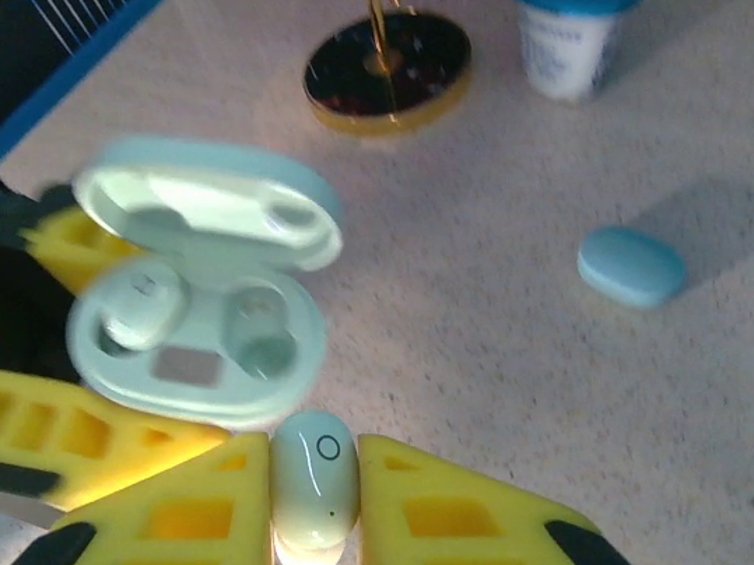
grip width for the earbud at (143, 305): 1.8 centimetres.
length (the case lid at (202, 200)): 6.0 centimetres.
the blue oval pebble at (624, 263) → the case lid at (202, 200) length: 29.2 centimetres.
